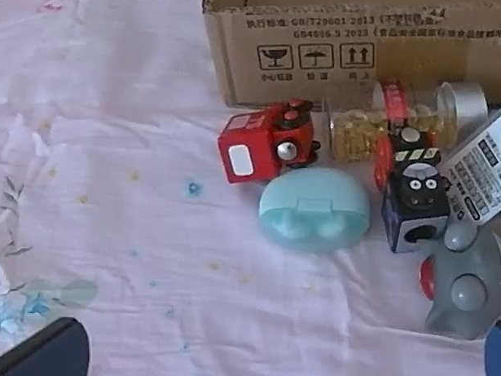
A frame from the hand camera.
(1) How far does the camera sit from the pale blue oval case? I need it in cm. Roughly is fine. Leave out the unit.
Solution: 31
(2) Measure the width of the red toy at <265, 142> from the image. I need it in cm. Roughly is fine. Leave out the unit.
Solution: 5
(3) Depth of the red toy at <265, 142> from the viewer? I need it in cm. Roughly is fine. Leave out the unit.
Solution: 32
